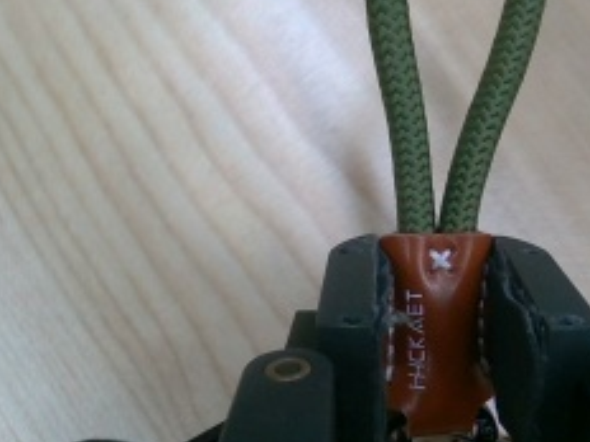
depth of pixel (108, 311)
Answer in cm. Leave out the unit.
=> 13.1
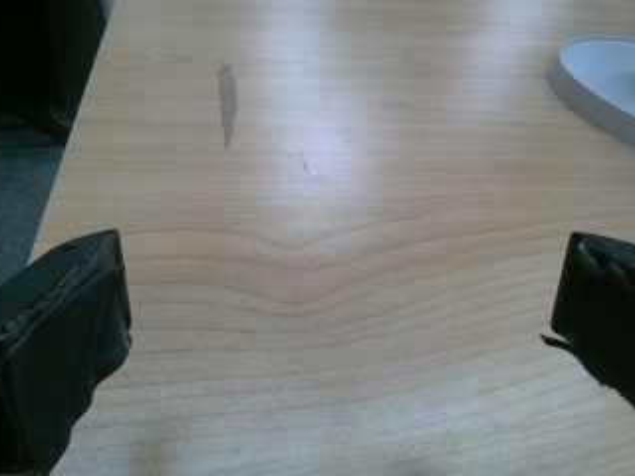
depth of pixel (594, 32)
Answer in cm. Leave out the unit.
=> 40.2
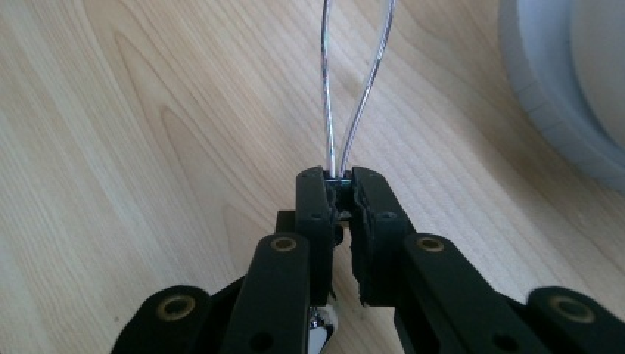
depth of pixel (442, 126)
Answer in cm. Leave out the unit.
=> 14.8
